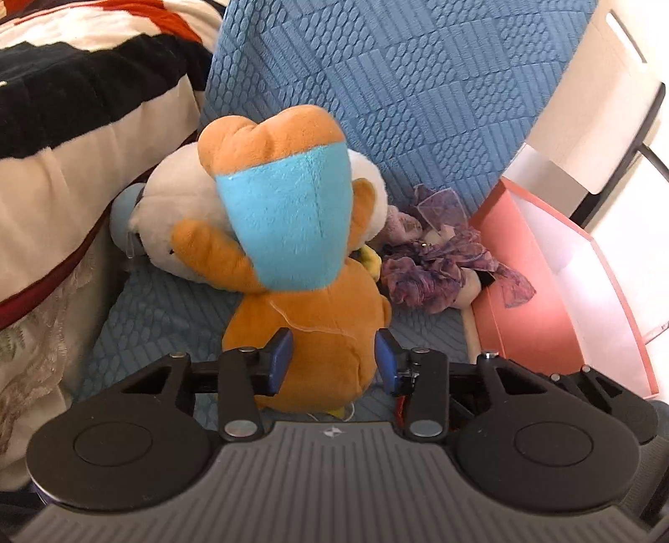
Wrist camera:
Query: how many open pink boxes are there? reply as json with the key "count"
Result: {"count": 1}
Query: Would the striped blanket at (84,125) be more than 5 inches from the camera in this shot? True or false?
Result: true
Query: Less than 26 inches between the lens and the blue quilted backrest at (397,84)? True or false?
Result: true
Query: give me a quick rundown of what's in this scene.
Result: an orange and light blue plush toy is in front of the gripper's jaws, on a blue quilted surface with a white and grey plush behind it. to the right there's a doll-like thing in purple ruffled fabric next to an open pink box. striped fabric in black, cream and orange is bunched up on the left.
